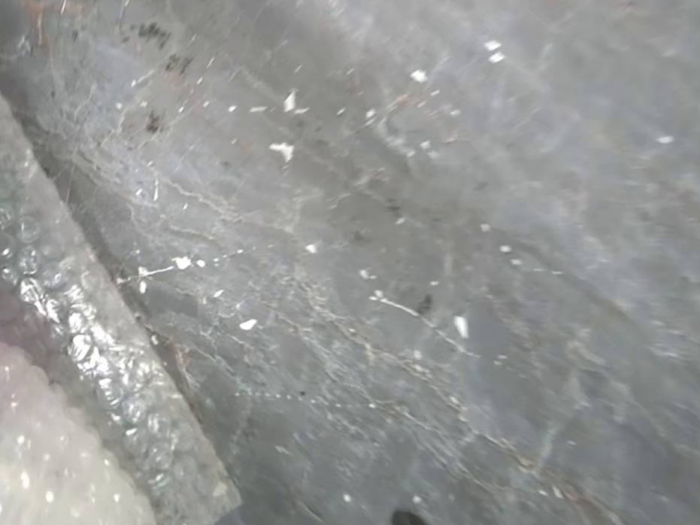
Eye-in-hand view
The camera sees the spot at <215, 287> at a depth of 211 mm.
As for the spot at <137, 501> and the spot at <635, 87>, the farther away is the spot at <635, 87>.
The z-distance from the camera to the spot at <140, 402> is 186 mm.
